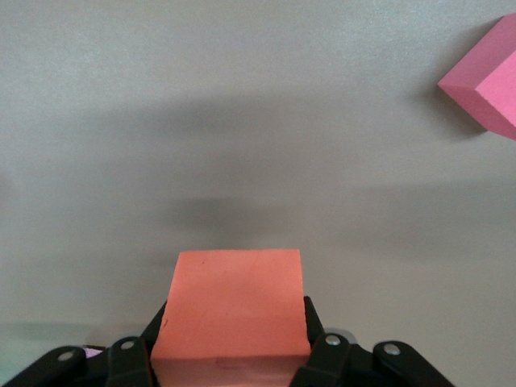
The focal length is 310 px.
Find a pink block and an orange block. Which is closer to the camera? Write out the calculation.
Pink block: pixel (480, 82), depth ≈ 18.7 cm
Orange block: pixel (234, 328), depth ≈ 12.6 cm
Compare the depths: 12.6 < 18.7
Answer: orange block
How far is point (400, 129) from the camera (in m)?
0.260
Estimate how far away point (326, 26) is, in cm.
23.9
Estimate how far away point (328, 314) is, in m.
0.344
